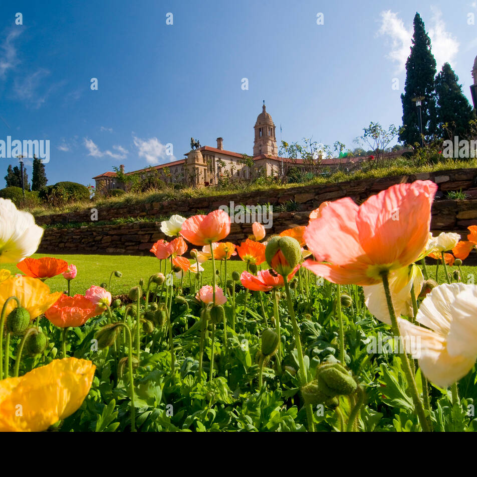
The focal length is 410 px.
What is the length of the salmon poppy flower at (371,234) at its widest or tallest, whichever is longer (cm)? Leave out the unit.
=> 8.9
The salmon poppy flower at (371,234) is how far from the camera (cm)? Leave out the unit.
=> 23.4
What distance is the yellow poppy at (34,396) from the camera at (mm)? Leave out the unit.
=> 233
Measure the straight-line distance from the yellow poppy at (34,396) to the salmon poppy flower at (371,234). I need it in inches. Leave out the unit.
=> 8.4
